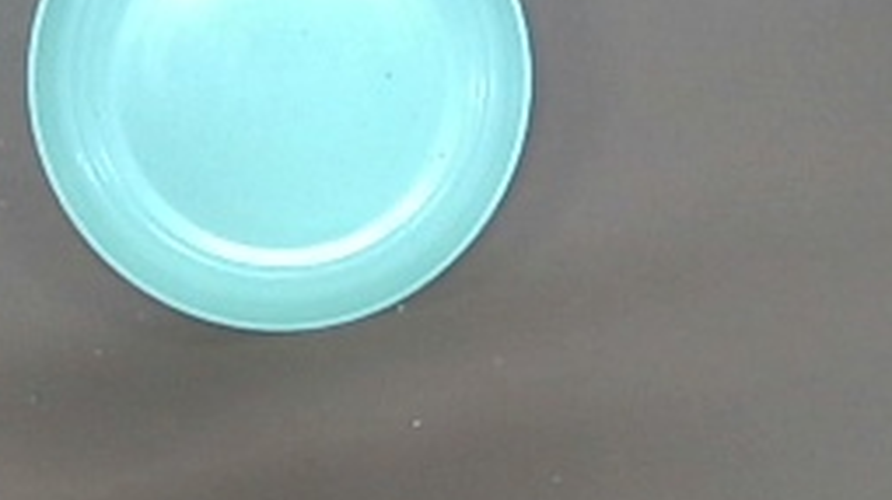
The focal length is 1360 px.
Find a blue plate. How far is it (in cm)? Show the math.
Pixel: (278, 61)
Opposite edges: (29, 80), (529, 80)
Size in the image = 529 - 29 = 500 px
True size: about 20.0 cm
Distance = focal length * true size / size in the image = 1360 * 20.0 / 500 = 54.4 cm
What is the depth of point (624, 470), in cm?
59.1
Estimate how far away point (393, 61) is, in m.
0.554
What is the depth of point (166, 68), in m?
0.554
